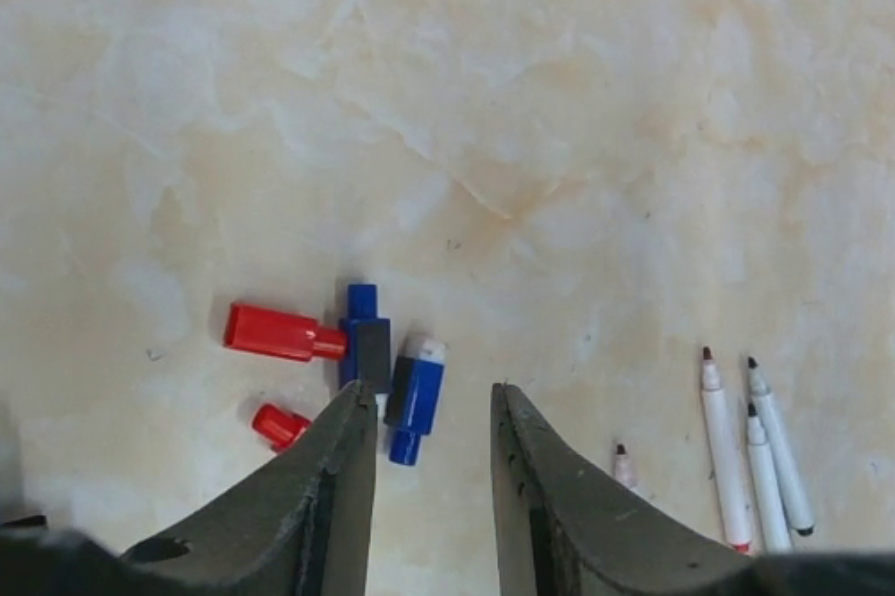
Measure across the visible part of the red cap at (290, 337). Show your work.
Physical span ≈ 3.5 cm
Edges: (226, 324), (345, 348)
Span in pixels = √((345 − 226)² + (348 − 324)²) = 121 px
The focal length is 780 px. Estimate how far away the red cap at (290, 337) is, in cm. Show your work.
Depth = focal length × physical span ÷ span in pixels = 780 × 3.5 ÷ 121 = 22.6 cm
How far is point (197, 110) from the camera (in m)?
0.218
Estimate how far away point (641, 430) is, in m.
0.300
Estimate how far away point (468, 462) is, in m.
0.262
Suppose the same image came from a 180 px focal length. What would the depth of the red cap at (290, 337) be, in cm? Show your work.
Depth = focal length × physical span ÷ span in pixels = 180 × 3.5 ÷ 121 = 5.2 cm
